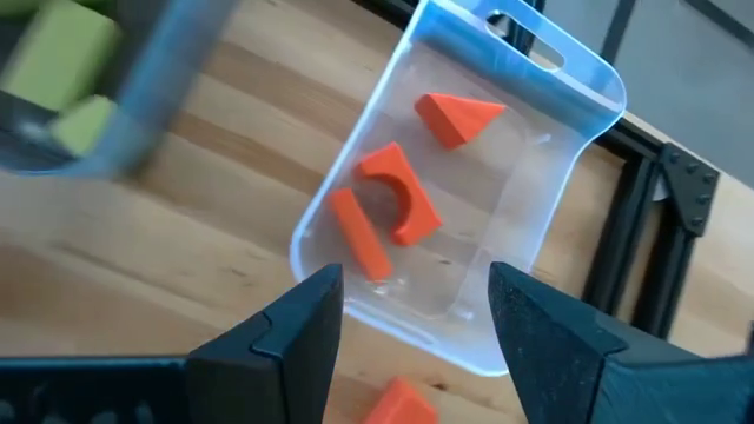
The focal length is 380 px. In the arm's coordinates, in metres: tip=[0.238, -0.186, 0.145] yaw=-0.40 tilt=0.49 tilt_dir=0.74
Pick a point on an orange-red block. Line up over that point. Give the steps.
Orange-red block: at (456, 117)
Going straight down, the gripper lands at: (357, 260)
Error right in the image: about 0.065 m
Error up in the image: about 0.094 m
Image right, in the arm's axes = (cos(yaw), sin(yaw)) = (cos(-0.40), sin(-0.40)) = (0.921, -0.389)
Image up, in the arm's axes = (-sin(yaw), cos(yaw)) = (0.389, 0.921)
Move = error right * image right + error up * image up = 0.065 * (0.921, -0.389) + 0.094 * (0.389, 0.921) = (0.096, 0.061) m
New position = tip + move = (0.238, -0.186) + (0.096, 0.061) = (0.334, -0.125) m
Length of the move = sqrt(0.096^2 + 0.061^2) = 0.114 m
Lined up before the move (within 0.02 m)? 0.114 >= 0.02, so no
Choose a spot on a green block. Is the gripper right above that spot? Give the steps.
Green block: at (66, 45)
Going straight down, the gripper lands at: (357, 260)
Error right in the image: about -0.161 m
Error up in the image: about 0.119 m
Image right, in the arm's axes = (cos(yaw), sin(yaw)) = (cos(-0.40), sin(-0.40)) = (0.921, -0.389)
Image up, in the arm's axes = (-sin(yaw), cos(yaw)) = (0.389, 0.921)
Move = error right * image right + error up * image up = -0.161 * (0.921, -0.389) + 0.119 * (0.389, 0.921) = (-0.102, 0.172) m
New position = tip + move = (0.238, -0.186) + (-0.102, 0.172) = (0.136, -0.014) m
Length of the move = sqrt((-0.102)^2 + 0.172^2) = 0.200 m
Lined up (within 0.02 m)? 0.200 >= 0.02, so no
